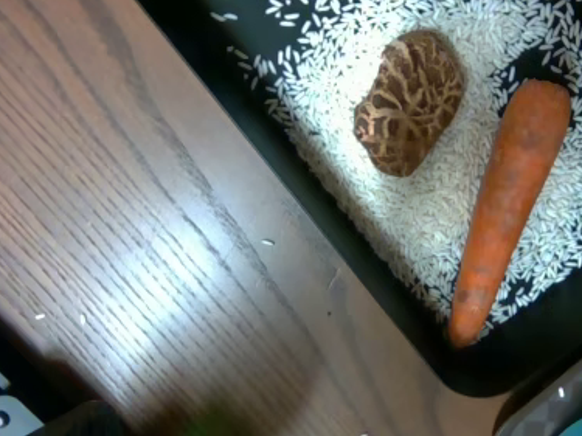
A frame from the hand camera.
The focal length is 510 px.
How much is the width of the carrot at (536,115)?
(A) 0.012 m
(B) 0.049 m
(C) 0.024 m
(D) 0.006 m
C

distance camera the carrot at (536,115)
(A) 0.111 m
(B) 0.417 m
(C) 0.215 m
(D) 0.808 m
C

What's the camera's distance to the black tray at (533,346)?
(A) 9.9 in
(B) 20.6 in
A

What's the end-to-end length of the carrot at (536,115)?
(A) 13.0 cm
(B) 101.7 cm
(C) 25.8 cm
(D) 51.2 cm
A

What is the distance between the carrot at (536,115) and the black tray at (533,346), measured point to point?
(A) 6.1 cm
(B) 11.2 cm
B

